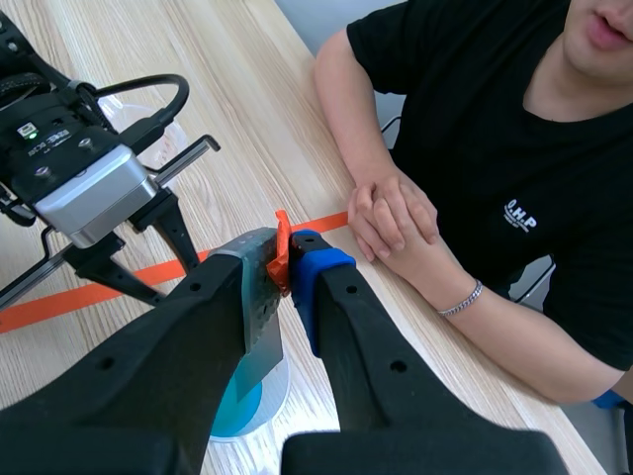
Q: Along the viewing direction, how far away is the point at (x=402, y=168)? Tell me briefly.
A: Approximately 26.8 inches.
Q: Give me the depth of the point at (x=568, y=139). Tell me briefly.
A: Around 18.7 inches.
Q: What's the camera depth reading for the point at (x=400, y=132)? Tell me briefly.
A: It's 26.8 inches away.
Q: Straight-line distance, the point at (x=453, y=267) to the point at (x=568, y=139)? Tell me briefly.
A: My estimate is 8.5 inches.
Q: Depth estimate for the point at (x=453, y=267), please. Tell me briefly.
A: That's 18.7 inches.
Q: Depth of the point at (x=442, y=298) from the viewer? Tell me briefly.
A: 18.9 inches.
